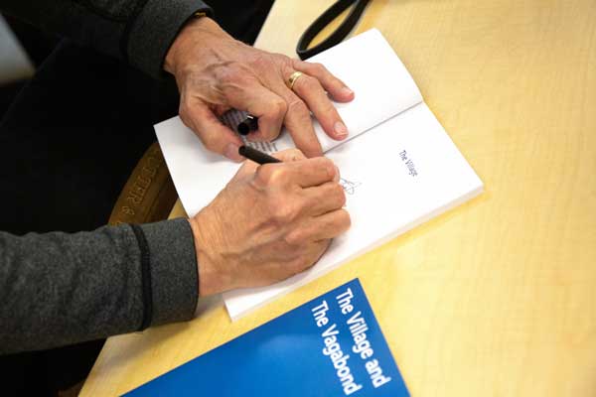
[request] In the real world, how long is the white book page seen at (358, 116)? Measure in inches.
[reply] My estimate is 8.7 inches.
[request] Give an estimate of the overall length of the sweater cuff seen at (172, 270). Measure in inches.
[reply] Around 3.1 inches, longest side.
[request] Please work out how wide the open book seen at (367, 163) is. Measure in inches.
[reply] The open book seen at (367, 163): about 8.9 inches.
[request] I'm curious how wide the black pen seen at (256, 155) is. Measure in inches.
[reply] Looks like 0.4 inches.
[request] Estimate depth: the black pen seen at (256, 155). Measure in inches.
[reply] 25.7 inches, roughly.
